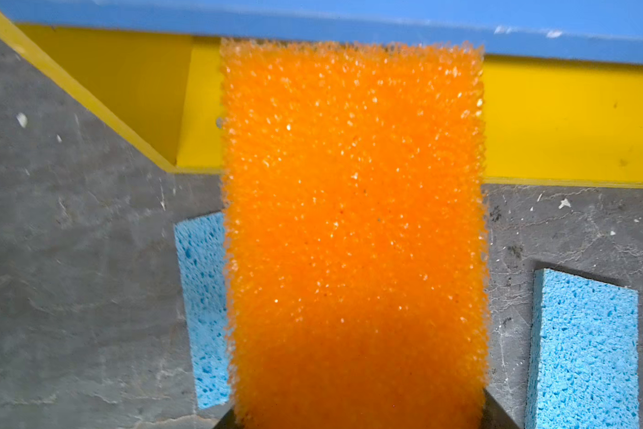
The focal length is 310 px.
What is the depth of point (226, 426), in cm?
7.6
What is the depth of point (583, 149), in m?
0.265
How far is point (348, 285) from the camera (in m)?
0.077
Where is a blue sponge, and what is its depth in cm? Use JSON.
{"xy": [582, 395], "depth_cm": 21.6}
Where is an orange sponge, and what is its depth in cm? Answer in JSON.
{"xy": [357, 268], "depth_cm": 7.7}
